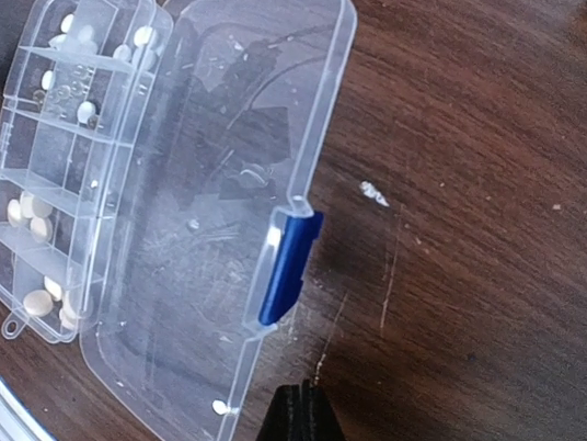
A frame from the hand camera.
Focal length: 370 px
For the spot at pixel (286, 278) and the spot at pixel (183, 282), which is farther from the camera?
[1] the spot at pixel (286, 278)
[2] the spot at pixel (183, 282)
2
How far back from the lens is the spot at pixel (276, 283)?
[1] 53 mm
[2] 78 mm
2
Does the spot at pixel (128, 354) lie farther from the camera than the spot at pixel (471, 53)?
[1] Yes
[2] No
1
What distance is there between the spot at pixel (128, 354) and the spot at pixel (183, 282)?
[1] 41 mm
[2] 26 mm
1
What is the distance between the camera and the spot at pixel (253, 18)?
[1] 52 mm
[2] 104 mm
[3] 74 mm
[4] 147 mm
2
